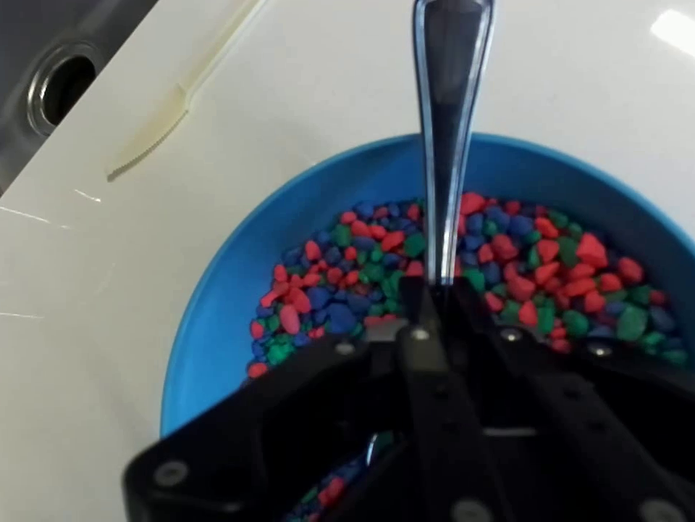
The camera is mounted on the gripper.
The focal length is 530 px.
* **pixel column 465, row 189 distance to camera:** 18 centimeters
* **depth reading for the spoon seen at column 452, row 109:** 13 centimeters
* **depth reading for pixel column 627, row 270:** 15 centimeters
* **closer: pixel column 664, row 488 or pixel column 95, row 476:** Pixel column 664, row 488
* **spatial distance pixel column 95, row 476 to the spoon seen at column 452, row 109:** 25 centimeters
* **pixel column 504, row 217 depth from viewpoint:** 17 centimeters
